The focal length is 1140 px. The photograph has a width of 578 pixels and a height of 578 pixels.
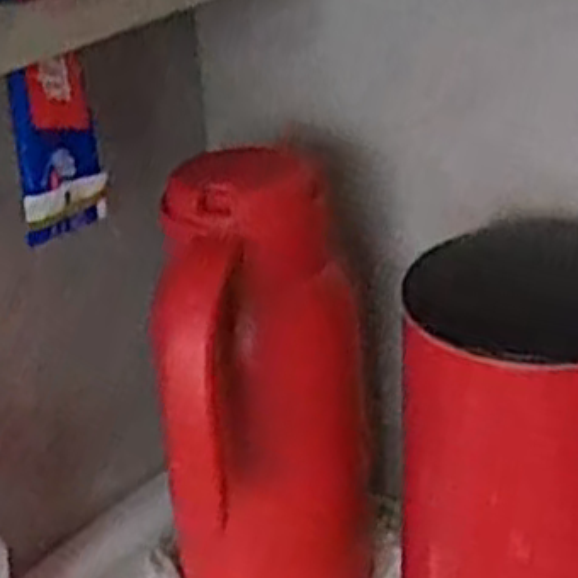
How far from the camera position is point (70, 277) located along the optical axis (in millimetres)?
739

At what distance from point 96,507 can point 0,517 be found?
0.073 meters

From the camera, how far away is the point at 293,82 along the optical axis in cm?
68.7

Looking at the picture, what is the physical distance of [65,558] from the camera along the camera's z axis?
76.0 centimetres

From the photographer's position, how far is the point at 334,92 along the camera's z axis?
27.72 inches

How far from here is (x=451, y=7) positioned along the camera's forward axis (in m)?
0.692

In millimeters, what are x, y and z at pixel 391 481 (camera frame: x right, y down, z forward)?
(72, 137, 823)

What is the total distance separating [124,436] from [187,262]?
0.243m

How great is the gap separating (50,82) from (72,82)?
0.093 feet

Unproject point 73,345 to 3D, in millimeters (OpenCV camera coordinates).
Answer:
(-145, 39, 760)

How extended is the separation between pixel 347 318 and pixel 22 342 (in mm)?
211

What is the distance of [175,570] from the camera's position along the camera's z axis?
2.479 feet

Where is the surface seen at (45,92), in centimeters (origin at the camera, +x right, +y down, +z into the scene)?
(-12.8, -10.3, 58.8)

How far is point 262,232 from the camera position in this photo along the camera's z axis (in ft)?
2.000

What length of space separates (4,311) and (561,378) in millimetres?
360

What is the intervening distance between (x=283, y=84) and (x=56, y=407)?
26.5 cm

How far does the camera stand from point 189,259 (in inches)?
23.26

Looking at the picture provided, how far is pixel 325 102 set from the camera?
70.3 cm
